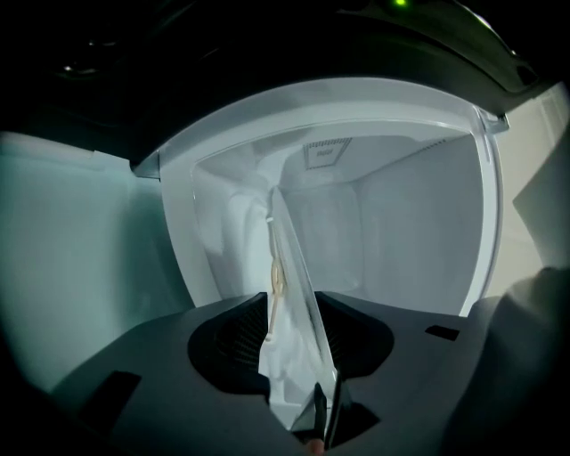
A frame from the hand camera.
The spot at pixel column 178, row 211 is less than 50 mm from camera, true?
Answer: no
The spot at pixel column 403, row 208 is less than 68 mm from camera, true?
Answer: no
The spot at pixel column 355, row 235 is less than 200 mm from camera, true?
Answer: no
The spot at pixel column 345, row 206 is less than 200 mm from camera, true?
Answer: no
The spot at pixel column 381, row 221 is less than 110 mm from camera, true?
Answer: no
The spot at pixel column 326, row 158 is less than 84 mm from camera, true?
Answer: no
